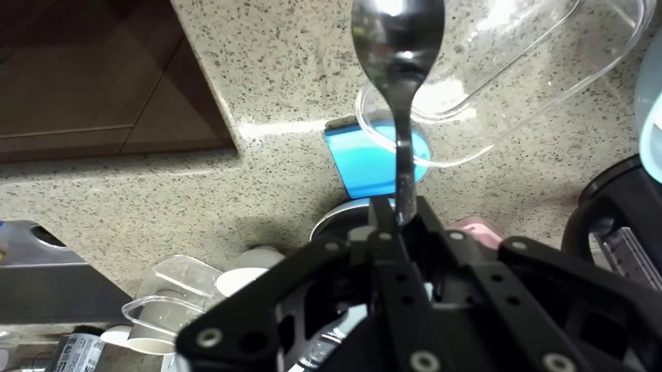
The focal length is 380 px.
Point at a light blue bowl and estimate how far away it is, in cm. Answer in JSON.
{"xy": [647, 97], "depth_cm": 25.8}
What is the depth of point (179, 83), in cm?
60.3
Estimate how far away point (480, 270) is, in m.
0.102
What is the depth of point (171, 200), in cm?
49.8
